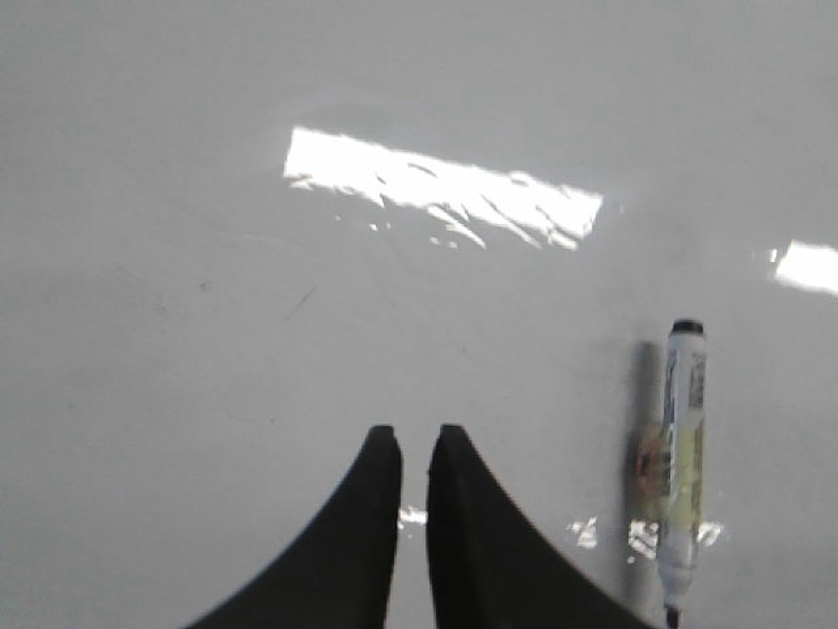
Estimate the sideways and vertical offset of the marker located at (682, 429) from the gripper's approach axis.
right: 11.5 centimetres, down: 8.2 centimetres

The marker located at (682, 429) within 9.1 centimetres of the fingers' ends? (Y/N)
N

